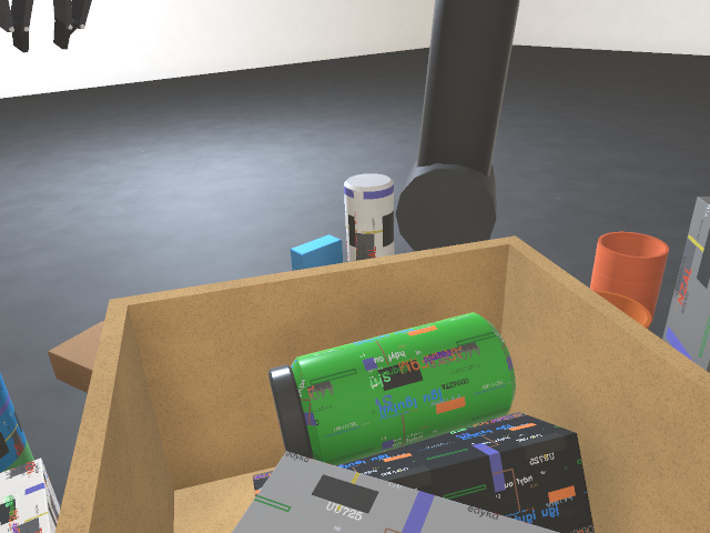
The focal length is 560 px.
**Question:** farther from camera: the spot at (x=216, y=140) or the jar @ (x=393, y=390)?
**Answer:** spot at (x=216, y=140)

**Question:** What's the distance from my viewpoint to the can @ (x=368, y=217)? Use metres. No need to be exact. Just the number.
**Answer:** 0.73

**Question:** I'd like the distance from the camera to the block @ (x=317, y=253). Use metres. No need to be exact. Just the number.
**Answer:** 0.76

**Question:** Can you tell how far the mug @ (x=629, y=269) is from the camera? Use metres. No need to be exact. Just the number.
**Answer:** 0.59

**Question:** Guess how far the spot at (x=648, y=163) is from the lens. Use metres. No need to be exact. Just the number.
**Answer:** 1.17

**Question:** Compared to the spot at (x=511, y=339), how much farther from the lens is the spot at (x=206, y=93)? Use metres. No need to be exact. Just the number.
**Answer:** 1.80

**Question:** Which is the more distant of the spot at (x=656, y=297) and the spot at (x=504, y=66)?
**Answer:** spot at (x=656, y=297)

